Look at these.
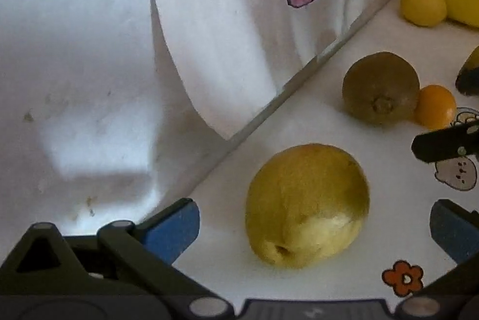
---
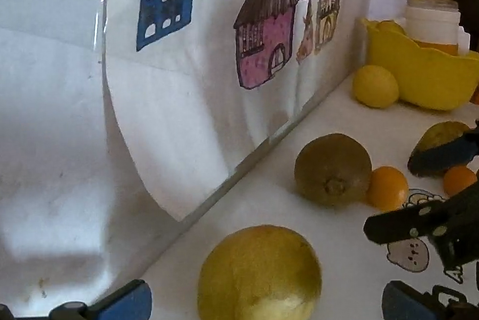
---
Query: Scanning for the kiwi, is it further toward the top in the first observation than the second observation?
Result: yes
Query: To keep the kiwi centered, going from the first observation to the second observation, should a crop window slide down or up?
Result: down
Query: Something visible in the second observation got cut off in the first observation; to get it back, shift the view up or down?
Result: up
